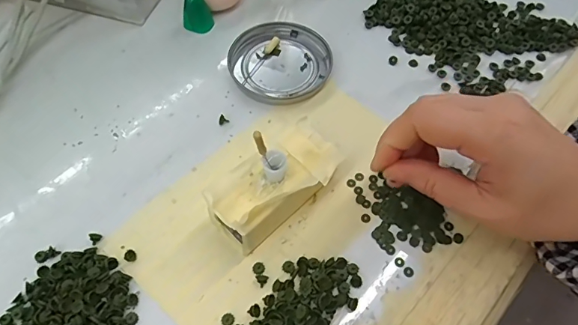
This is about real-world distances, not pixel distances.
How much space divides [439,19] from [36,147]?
322mm

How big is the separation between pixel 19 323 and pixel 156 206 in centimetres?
9.6

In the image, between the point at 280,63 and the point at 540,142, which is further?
the point at 280,63

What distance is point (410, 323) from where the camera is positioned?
239 millimetres

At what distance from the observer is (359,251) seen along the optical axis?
26.1 centimetres

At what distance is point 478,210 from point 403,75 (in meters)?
0.145

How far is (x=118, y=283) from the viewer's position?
0.243 metres

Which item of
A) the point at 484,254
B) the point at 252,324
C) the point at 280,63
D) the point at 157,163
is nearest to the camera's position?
the point at 252,324

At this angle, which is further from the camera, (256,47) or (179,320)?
(256,47)

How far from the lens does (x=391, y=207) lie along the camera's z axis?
27.6 centimetres

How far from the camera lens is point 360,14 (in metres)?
0.370

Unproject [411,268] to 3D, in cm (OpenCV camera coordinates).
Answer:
(7.3, 6.4, 25.6)

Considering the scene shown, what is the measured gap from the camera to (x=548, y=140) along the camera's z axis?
203mm

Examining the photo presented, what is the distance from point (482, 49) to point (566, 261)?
0.183 m

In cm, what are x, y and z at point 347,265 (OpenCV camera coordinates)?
(3.4, 6.1, 25.3)

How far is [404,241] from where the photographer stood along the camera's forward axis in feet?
0.865

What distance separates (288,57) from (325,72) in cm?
3.5

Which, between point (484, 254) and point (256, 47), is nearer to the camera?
point (484, 254)

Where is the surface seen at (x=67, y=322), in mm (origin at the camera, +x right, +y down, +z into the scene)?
(-117, 85, 226)

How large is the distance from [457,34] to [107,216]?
297 mm

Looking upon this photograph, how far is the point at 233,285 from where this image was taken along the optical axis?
250mm

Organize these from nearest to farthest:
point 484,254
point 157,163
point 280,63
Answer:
point 484,254 < point 157,163 < point 280,63

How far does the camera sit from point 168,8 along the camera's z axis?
379 mm
